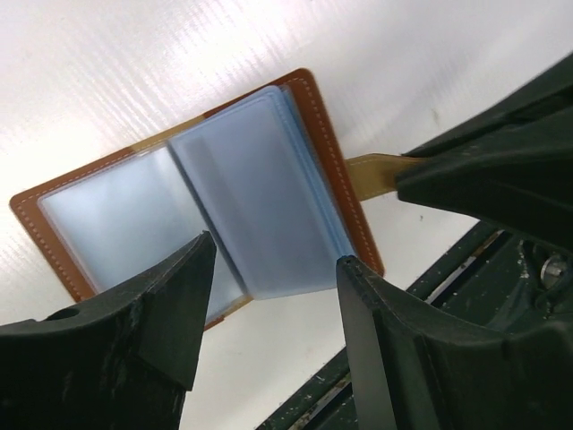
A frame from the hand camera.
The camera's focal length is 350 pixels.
**Question:** Let me know the depth of pixel (x=152, y=157). Use cm. A rough figure will do.
**Answer:** 17

**Question:** Is it the case that pixel (x=311, y=212) lies farther from the camera than pixel (x=260, y=412)?
**Answer:** No.

**Question:** Say whether pixel (x=260, y=150) sits closer to the lens than pixel (x=202, y=382) does.
**Answer:** Yes.

**Question:** I'd like the distance from the camera to pixel (x=348, y=54). Use cm. A rough figure will do.
**Answer:** 20

**Question:** Find the distance between pixel (x=211, y=305) and the camera. Use cm. A rough figure will do.
**Answer:** 19

**Question:** Compute the norm of the vector from pixel (x=260, y=412) to pixel (x=311, y=212). Use cm. A rough figure will do.
**Answer:** 14

